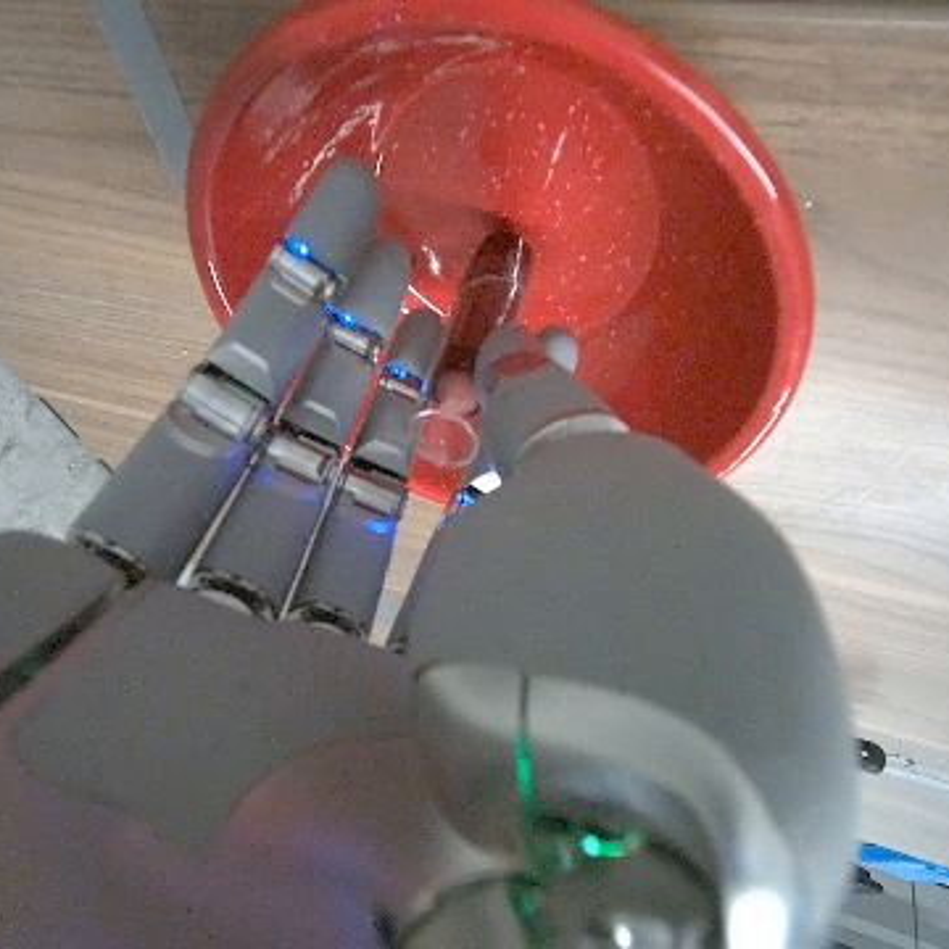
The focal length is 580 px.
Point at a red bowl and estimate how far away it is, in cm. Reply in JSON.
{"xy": [655, 183], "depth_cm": 16.2}
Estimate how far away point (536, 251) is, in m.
0.190
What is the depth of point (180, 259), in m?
0.251
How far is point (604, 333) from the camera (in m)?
0.206
